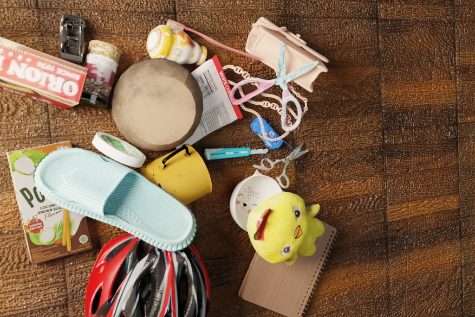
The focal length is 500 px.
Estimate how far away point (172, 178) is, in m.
0.827
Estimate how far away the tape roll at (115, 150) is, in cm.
84.2
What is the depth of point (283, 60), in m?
0.916
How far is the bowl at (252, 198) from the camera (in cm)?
97.9
